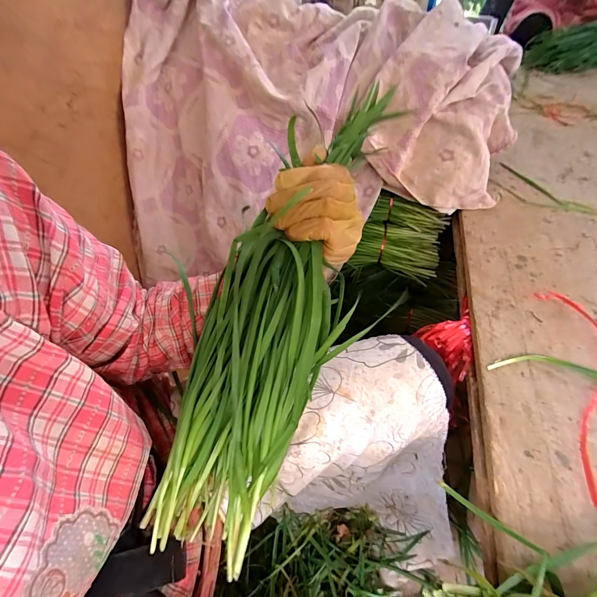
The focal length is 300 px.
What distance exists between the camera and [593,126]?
0.802 metres

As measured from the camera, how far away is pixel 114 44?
585 mm

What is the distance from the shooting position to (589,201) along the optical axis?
60.9 centimetres

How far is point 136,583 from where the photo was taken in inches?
8.71

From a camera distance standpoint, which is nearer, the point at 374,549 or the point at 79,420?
the point at 79,420

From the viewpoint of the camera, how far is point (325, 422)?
0.318 m

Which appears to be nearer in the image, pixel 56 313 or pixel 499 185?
pixel 56 313

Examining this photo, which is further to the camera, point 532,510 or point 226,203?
point 226,203

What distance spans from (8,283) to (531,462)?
1.525 ft

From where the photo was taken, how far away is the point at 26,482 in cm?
15.5

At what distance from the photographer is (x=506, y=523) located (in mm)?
277

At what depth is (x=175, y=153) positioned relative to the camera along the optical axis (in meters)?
0.654

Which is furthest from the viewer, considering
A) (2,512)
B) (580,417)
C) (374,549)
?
(374,549)

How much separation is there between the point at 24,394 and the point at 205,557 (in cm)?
23.1

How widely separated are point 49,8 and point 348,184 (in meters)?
0.575

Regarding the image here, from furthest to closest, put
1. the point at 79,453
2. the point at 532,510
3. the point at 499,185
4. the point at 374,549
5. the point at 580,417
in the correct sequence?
the point at 499,185
the point at 374,549
the point at 580,417
the point at 532,510
the point at 79,453

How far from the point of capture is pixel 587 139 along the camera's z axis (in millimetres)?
764

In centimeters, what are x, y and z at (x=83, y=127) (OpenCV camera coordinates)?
(-39.1, -30.7, 55.5)

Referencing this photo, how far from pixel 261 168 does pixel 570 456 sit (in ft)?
1.950

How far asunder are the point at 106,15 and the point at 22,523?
760mm

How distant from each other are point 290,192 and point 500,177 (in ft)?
1.944

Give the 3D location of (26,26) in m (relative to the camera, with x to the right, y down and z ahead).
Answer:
(-0.396, -0.393, 0.450)

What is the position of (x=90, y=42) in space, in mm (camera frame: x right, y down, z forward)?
(-356, -432, 531)
